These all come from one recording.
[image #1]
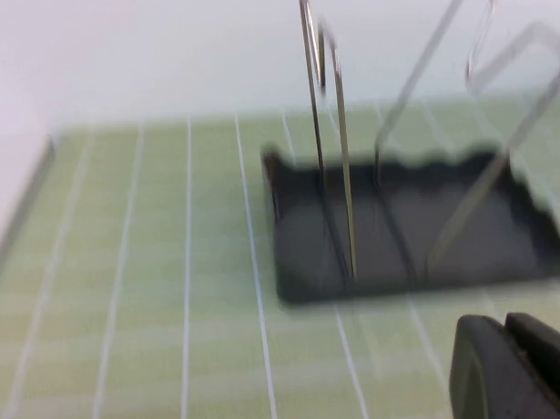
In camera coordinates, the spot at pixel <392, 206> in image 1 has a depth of 49.5 centimetres.
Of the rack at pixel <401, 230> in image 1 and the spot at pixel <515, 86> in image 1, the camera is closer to the rack at pixel <401, 230> in image 1.
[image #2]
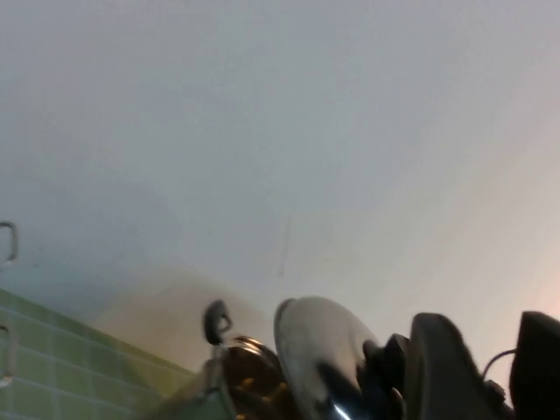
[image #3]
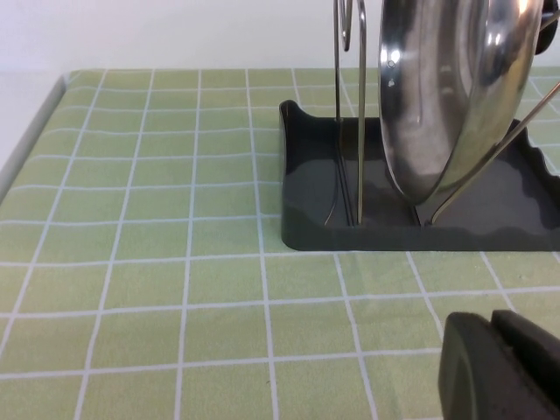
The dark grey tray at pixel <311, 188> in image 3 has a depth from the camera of 46.0 centimetres.
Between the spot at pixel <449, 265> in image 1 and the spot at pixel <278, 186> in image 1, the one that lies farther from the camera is the spot at pixel <278, 186> in image 1.
